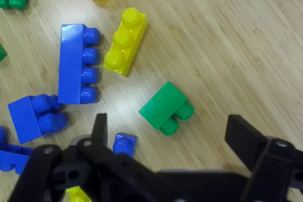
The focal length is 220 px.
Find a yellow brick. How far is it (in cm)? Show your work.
Position in the image: (126, 41)
Opposite edges: (113, 71), (138, 11)
Size in the image = √((138 − 113)² + (71 − 11)²) = 65 px
Actual size ≈ 9.1 cm
Distance = focal length × actual size ÷ size in the image = 220 × 9.1 ÷ 65 = 30.8 cm
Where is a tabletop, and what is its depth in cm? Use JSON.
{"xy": [235, 46], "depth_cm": 33.0}
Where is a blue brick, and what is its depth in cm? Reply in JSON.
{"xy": [124, 144], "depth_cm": 32.3}
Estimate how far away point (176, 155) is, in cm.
34.5
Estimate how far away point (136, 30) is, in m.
0.322
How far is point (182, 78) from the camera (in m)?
0.345
